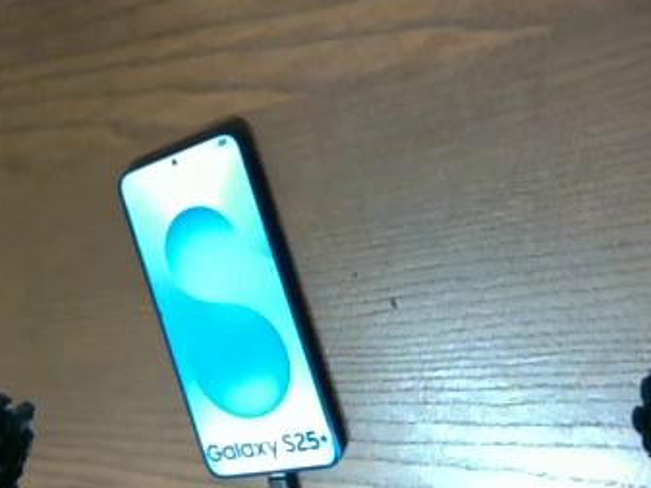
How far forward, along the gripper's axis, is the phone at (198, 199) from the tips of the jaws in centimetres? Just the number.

19.2

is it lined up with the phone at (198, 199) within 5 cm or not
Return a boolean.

false

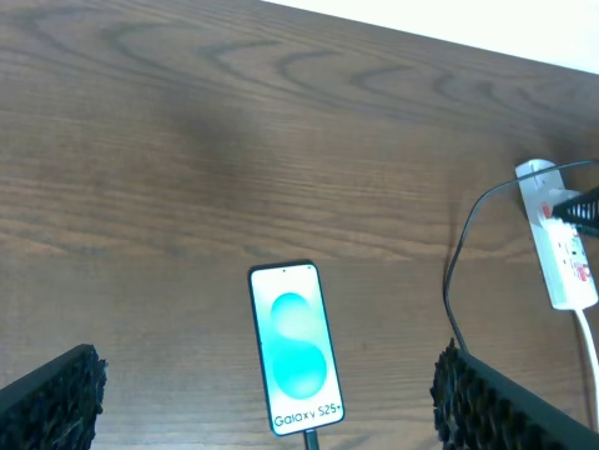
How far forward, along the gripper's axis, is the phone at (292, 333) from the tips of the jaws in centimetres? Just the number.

24.4

